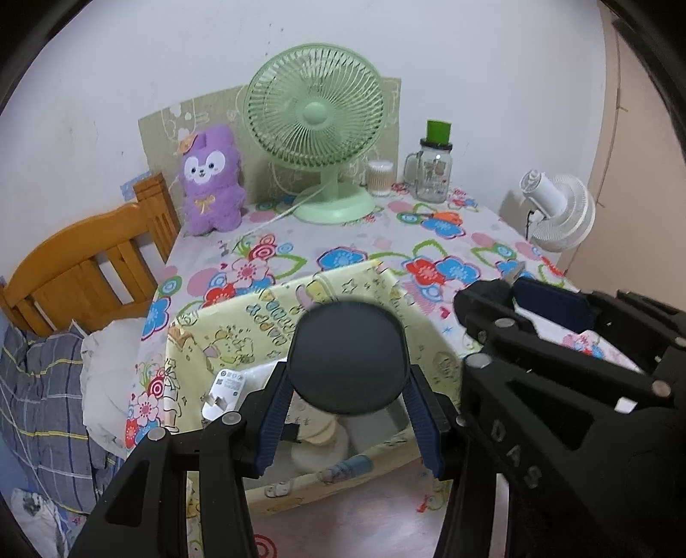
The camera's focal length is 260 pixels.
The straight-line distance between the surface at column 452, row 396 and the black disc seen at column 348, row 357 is 9.8 cm.
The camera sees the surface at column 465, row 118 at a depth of 54.1 cm.
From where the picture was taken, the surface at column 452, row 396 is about 16.7 cm away.
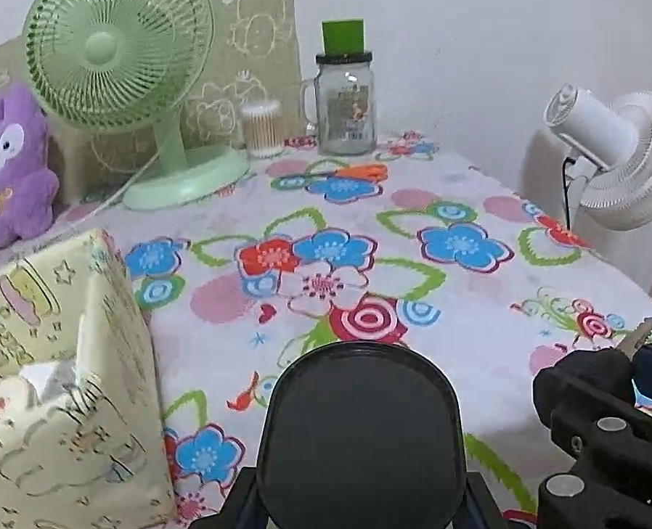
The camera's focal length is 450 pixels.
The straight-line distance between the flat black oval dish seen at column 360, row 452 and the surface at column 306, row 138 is 63.3 cm.
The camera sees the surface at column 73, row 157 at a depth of 60.2 cm.
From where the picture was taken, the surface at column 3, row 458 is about 12.6 cm away.
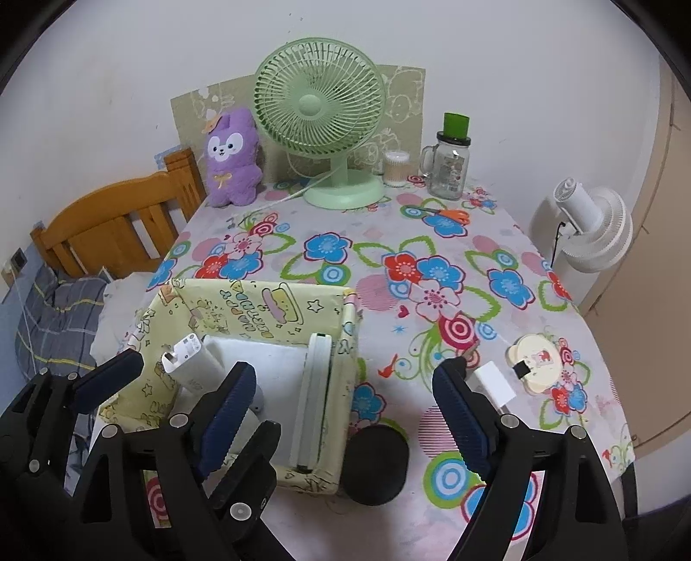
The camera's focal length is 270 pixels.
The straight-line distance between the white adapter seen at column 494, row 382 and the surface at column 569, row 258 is 67.4 cm.
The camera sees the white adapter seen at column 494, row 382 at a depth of 21.0 cm.
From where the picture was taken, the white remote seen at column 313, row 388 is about 20.6 cm away.
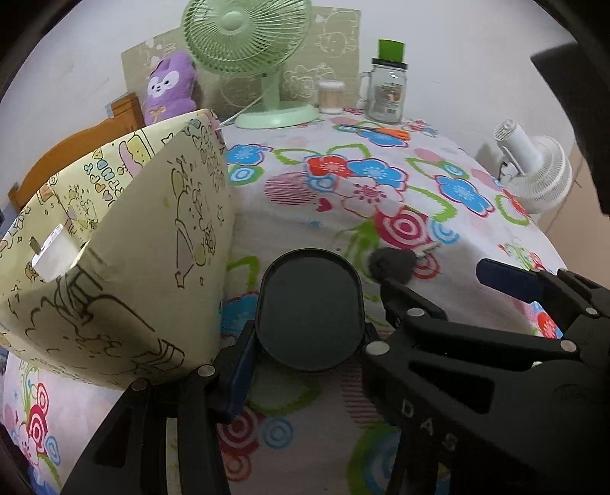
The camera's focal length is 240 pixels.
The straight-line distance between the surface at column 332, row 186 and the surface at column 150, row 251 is 19.3 cm.
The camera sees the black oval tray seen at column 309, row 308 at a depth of 11.9 cm.
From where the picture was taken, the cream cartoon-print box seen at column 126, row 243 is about 5.1 cm away.
